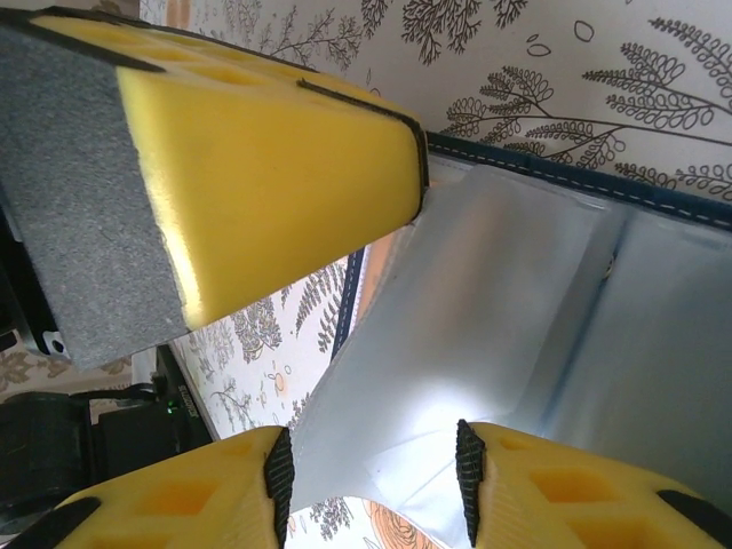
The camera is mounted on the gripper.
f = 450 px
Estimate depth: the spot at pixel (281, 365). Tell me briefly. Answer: Around 22.2 centimeters.
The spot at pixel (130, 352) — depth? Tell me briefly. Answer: 7.1 centimeters from the camera.
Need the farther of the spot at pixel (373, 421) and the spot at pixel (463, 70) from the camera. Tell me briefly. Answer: Farther: the spot at pixel (373, 421)
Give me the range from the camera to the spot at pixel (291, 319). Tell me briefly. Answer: Looks like 21.0 centimeters.
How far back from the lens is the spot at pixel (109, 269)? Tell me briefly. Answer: Around 6.3 centimeters.
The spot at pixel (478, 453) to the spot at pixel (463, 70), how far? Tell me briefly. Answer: Close to 9.3 centimeters.
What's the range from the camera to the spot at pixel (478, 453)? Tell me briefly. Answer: Roughly 7.8 centimeters.
